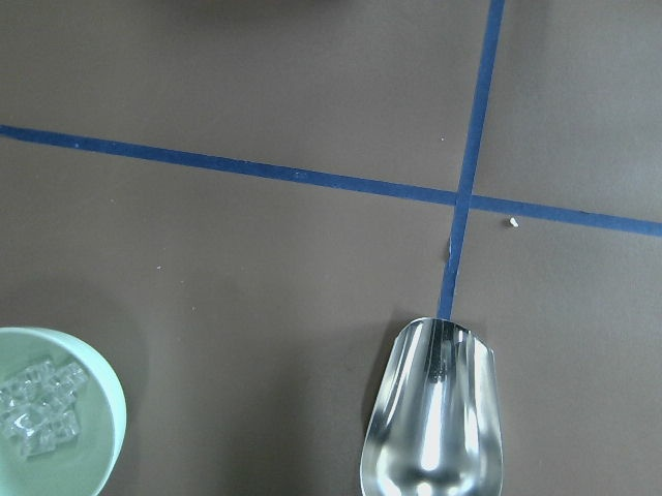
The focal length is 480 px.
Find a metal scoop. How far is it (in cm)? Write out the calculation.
Pixel: (432, 438)
Edges: (374, 407), (498, 407)
Apparent span = 498 - 374 = 124 px
True span ≈ 8.8 cm
Distance from the camera = focal length × true span / apparent span = 480 × 8.8 / 124 = 34.1 cm
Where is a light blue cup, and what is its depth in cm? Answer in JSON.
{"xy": [77, 469], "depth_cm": 35.0}
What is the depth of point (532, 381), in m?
0.355
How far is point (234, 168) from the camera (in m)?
0.353
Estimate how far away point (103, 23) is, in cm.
35.0
